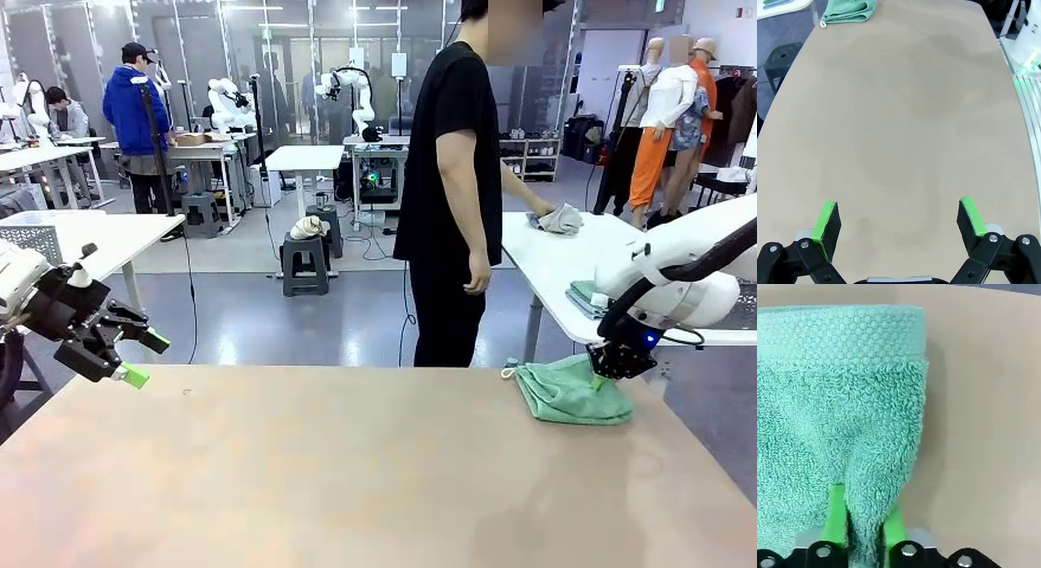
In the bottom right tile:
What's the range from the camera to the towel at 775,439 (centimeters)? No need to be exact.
15 centimeters
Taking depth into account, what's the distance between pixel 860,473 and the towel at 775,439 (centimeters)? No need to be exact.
4 centimeters
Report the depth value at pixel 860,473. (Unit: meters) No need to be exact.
0.13 meters
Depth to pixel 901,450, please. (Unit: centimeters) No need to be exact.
13 centimeters
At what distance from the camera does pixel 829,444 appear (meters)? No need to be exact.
0.14 meters
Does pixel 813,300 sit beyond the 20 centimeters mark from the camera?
No
